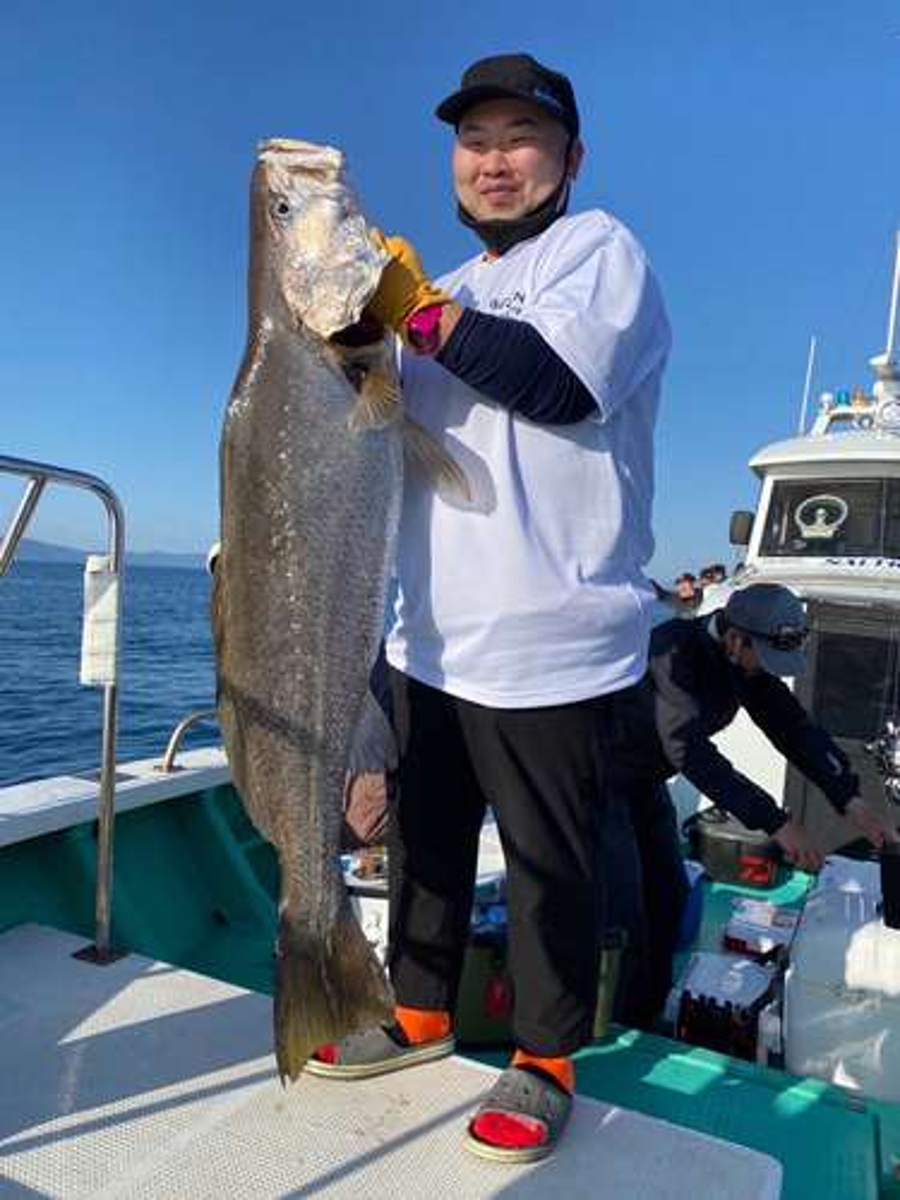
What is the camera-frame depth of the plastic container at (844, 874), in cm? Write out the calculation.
Edge pixels: (818, 875), (880, 885)
Real size across the line of sight: about 28.5 cm
Apparent size = sqrt((880 - 818)^2 + (885 - 875)^2) = 63 px
Focal length: about 840 px
Depth = focal length * real size / apparent size = 840 * 28.5 / 63 = 380.0 cm
